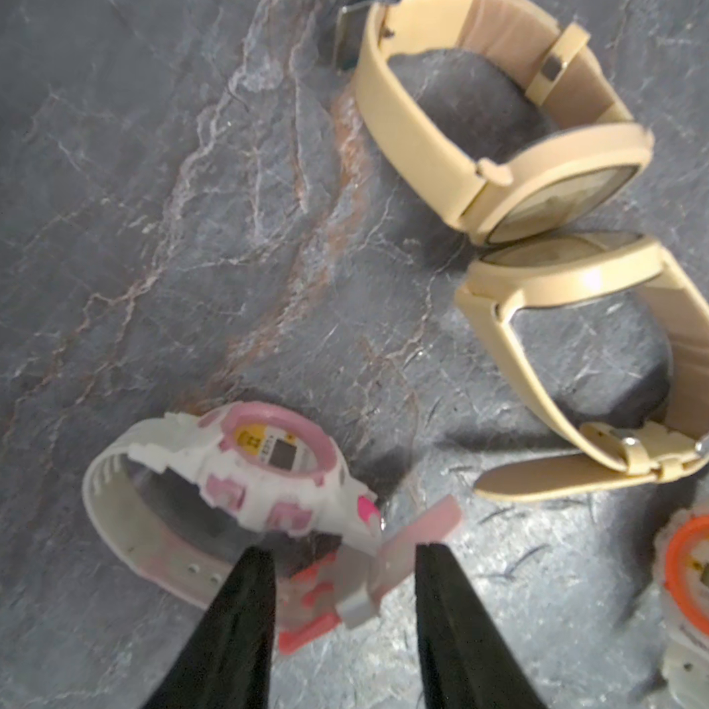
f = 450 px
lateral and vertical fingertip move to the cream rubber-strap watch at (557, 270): 1.6 in to the right, 2.3 in up.
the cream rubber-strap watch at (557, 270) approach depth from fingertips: 0.6 in.
